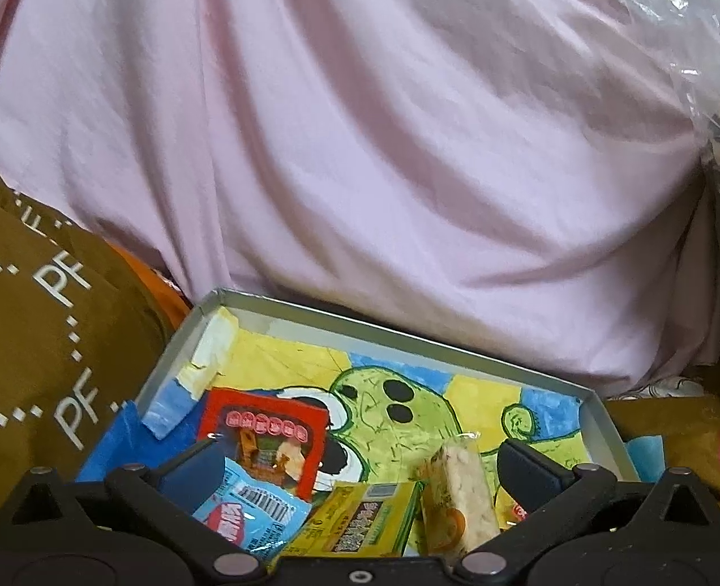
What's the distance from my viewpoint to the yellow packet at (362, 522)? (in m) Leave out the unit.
0.165
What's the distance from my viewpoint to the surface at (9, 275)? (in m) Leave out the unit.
0.147
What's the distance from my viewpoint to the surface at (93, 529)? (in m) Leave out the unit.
0.057
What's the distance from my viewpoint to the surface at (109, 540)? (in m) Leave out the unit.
0.055
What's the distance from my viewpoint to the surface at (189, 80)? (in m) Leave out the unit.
0.263
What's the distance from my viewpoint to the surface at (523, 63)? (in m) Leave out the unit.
0.326
